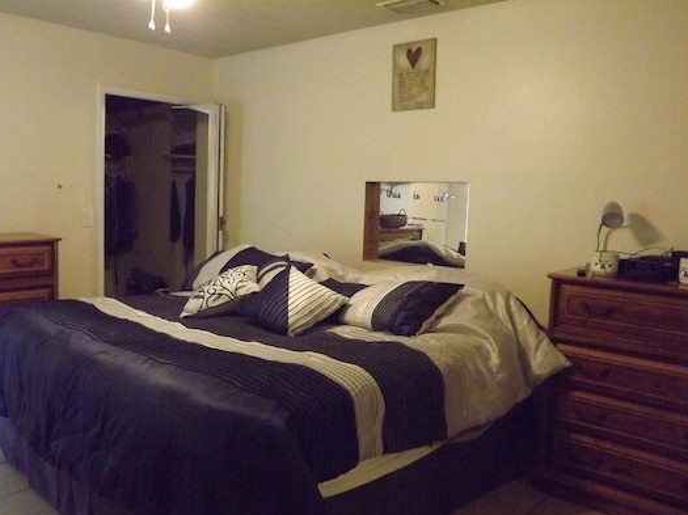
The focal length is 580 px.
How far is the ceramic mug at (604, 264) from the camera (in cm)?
253.3
